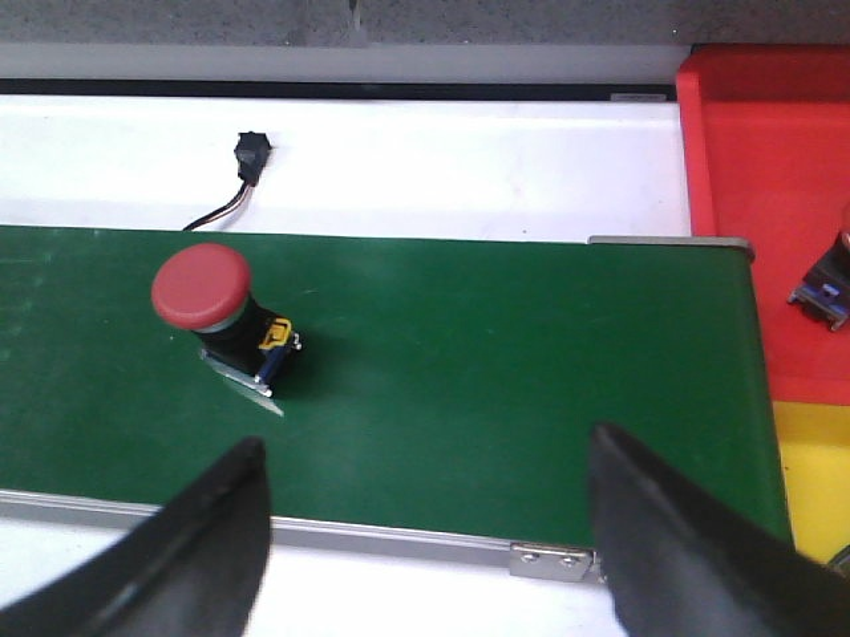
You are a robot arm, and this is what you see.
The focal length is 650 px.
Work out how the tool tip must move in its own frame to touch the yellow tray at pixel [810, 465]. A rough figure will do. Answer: Go 19 cm to the right, 12 cm down and 18 cm forward.
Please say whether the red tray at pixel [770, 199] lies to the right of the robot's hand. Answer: yes
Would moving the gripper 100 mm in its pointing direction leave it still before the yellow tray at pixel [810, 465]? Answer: yes
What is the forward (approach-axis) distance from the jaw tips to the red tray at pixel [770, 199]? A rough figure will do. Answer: The red tray at pixel [770, 199]: 31 cm.
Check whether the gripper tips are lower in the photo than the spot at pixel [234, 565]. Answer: No.
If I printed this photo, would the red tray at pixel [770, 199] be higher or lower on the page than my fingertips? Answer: In the photo, the red tray at pixel [770, 199] appears higher than the fingertips.
